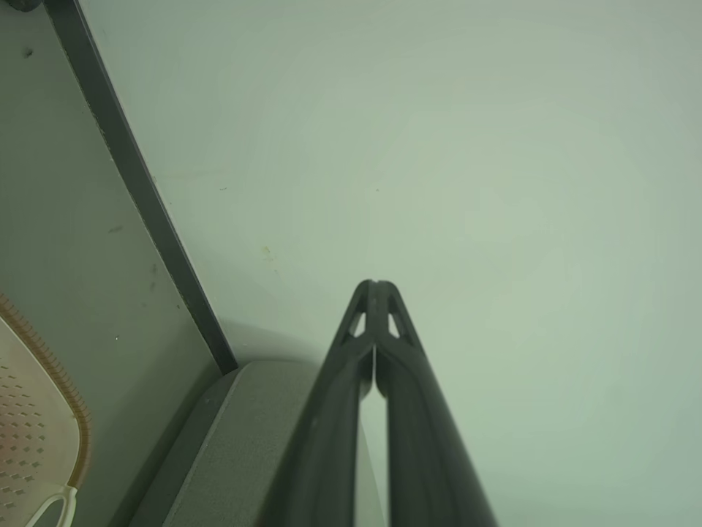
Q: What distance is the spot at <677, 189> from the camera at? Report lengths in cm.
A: Roughly 50.0 cm from the viewpoint.
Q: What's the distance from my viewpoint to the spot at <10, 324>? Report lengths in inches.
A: 12.3 in, roughly.
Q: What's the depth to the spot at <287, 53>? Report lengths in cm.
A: Maybe 49.2 cm.
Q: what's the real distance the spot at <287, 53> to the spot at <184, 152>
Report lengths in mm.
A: Close to 232 mm.
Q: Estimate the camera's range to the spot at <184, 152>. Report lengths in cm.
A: About 58.9 cm.
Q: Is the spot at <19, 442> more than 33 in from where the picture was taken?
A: no
